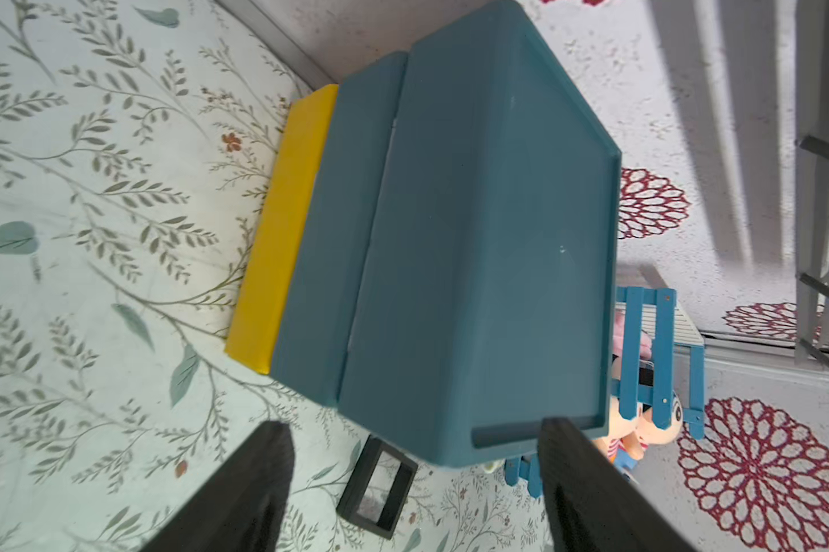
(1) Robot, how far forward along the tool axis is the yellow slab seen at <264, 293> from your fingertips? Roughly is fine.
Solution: Around 6 inches.
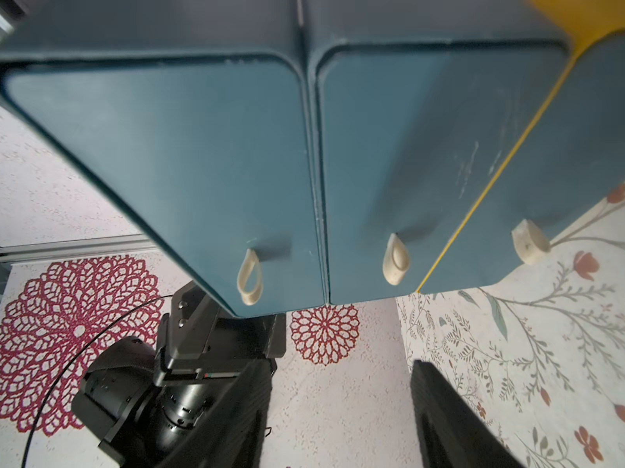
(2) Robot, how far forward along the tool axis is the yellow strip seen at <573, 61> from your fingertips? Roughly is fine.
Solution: Around 1 inch.
